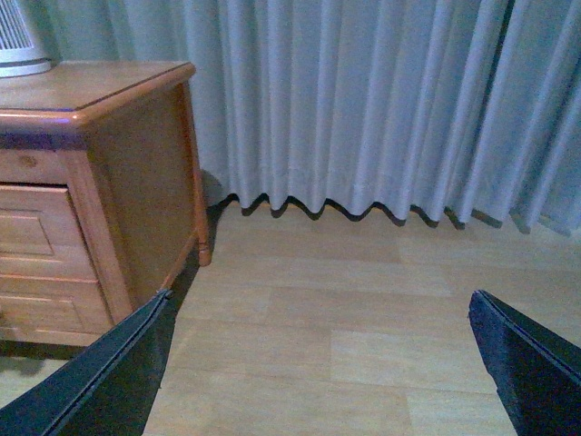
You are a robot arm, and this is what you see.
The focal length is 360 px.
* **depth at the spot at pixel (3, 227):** 0.496 m
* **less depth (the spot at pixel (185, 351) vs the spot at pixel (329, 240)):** the spot at pixel (185, 351)
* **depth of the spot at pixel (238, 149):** 1.023 m
